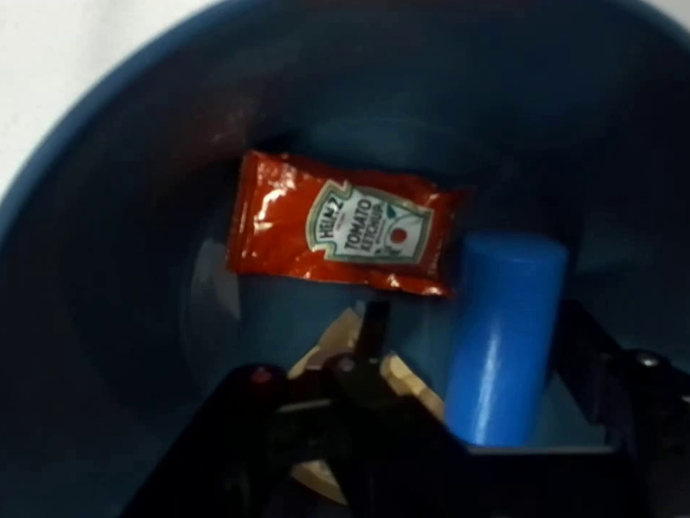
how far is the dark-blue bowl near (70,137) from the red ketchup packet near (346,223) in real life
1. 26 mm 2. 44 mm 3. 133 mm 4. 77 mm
4
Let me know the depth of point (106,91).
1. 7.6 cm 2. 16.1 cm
1
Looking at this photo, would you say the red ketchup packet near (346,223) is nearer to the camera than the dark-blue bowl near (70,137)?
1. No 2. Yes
1
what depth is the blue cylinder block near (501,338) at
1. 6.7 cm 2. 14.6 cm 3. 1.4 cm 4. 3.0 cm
2
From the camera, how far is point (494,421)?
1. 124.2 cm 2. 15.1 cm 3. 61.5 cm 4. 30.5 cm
2
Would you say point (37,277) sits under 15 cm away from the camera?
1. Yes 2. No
1
